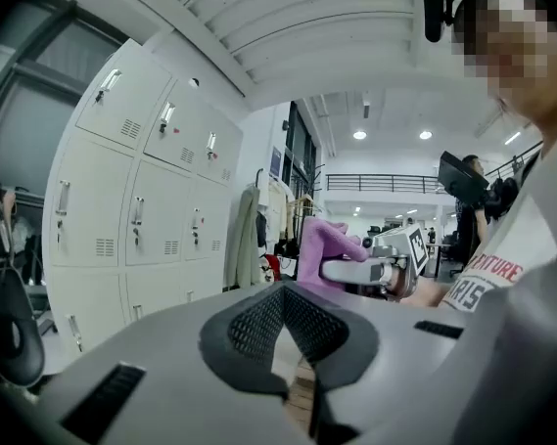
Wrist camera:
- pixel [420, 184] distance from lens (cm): 465.7
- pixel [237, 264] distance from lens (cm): 141.3
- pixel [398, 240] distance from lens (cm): 17.3
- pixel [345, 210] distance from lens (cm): 661.0
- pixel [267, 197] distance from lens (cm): 170.4
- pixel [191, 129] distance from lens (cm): 62.2
